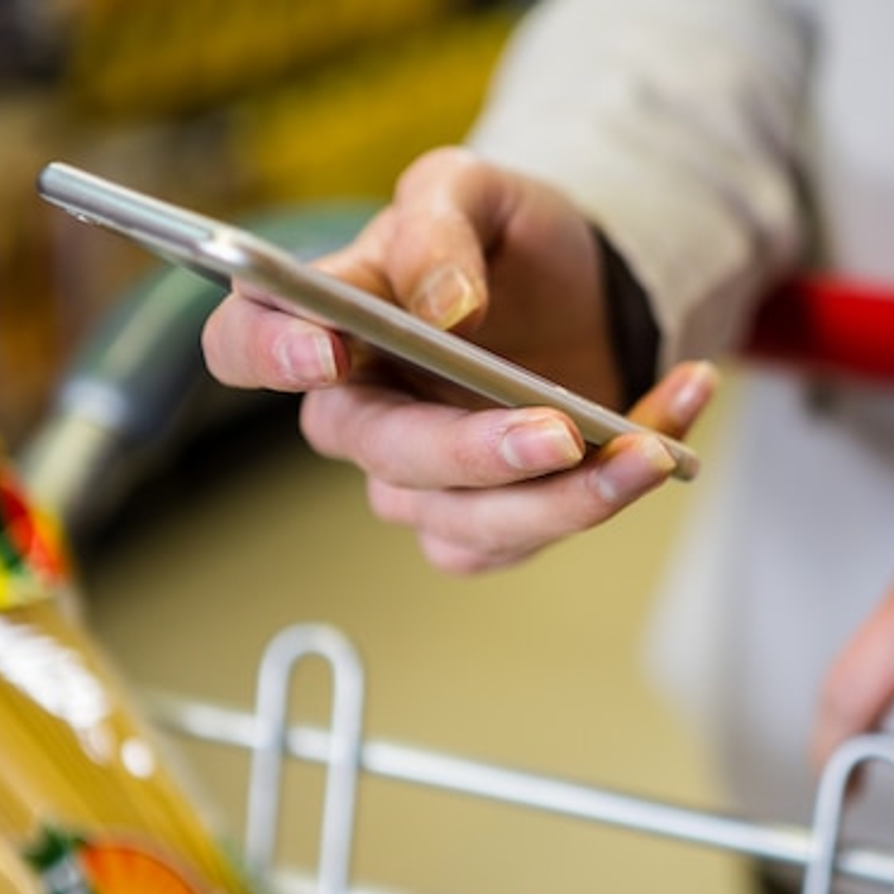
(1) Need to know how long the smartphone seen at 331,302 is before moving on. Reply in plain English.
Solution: The longest measurement of the smartphone seen at 331,302 is around 12.3 cm.
